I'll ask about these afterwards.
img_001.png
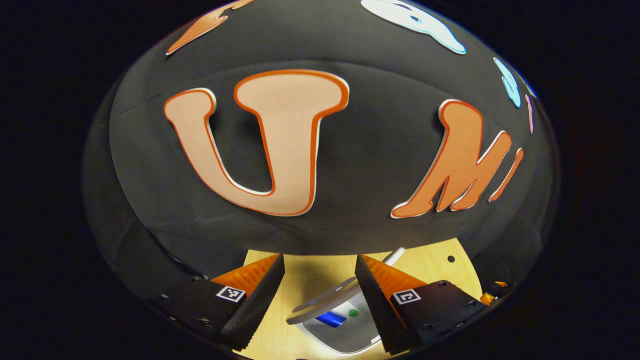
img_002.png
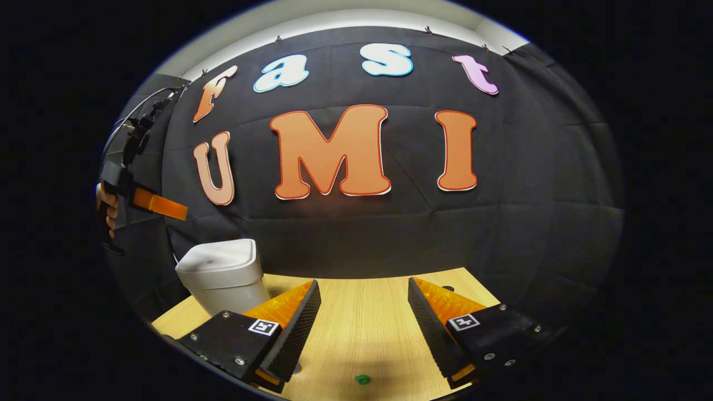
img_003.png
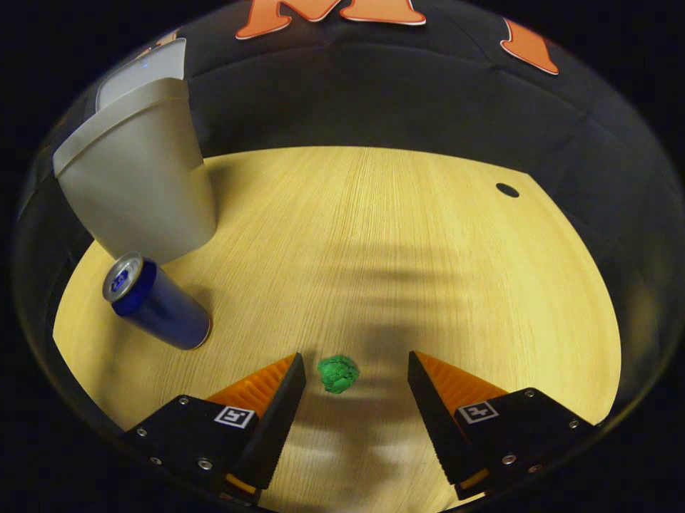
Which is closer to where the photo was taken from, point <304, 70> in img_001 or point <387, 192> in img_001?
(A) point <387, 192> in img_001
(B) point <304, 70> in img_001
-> B
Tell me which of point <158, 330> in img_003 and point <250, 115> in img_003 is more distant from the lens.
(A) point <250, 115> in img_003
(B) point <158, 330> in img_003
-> A
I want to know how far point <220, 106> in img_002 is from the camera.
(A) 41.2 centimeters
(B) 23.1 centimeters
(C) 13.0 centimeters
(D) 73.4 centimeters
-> A
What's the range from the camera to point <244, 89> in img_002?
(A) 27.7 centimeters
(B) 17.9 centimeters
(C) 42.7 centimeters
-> C
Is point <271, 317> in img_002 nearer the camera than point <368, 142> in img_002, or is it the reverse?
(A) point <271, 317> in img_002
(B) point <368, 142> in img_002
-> A
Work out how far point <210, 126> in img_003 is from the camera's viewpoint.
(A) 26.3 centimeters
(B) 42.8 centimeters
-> B
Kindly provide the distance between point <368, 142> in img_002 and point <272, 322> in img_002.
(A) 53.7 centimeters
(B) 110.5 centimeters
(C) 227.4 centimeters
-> A
